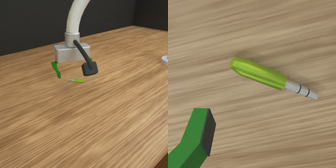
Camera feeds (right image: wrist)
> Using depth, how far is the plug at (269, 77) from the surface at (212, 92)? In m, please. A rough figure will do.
0.05 m
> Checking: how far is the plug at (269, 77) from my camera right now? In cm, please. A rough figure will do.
14 cm
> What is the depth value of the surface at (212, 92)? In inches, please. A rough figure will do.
7 in
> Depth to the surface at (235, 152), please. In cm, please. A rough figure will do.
25 cm
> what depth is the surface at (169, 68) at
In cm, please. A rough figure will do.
15 cm
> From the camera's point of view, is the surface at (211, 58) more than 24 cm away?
no
